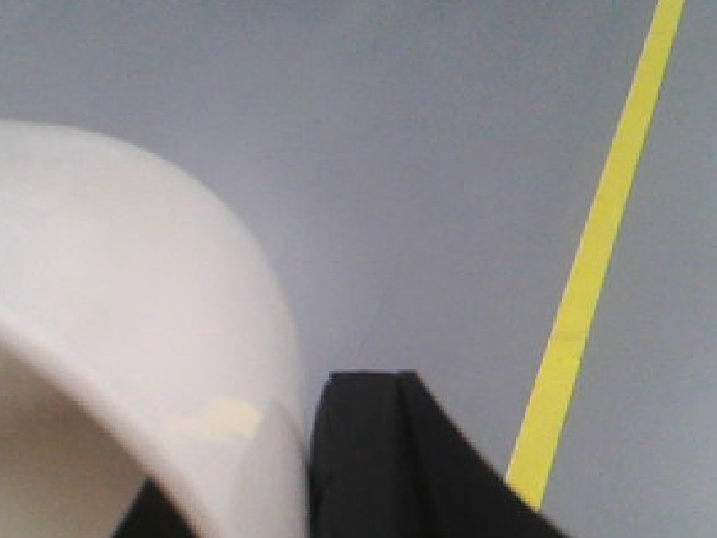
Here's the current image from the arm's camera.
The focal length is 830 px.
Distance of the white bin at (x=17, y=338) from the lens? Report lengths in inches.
4 in
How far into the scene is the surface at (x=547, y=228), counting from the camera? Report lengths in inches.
58 in
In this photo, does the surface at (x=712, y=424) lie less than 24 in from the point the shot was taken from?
No
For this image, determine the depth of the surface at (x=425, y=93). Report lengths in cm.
175 cm
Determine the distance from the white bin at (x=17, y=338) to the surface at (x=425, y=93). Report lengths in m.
1.70 m
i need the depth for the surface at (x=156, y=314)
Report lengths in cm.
11 cm
